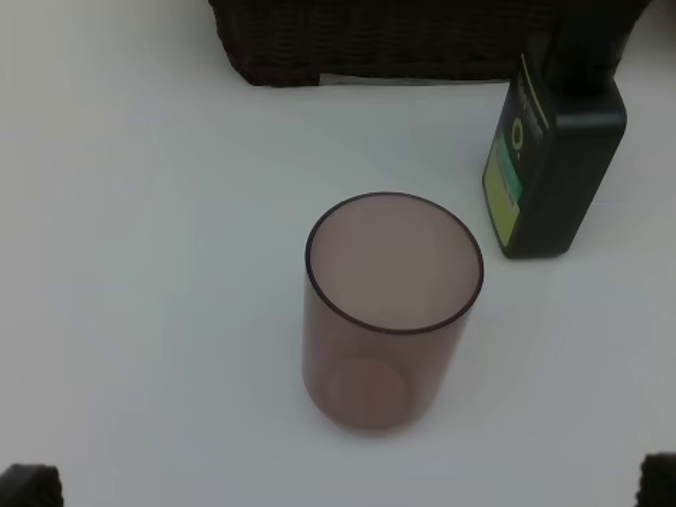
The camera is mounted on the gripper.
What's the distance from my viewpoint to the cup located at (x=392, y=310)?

0.402 m.

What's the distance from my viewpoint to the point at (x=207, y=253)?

0.466 m.

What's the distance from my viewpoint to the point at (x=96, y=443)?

0.388 m.

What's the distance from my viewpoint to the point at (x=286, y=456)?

0.391 m.

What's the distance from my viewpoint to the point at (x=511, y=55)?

0.548 m.

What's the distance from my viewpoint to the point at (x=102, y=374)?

0.412 m.

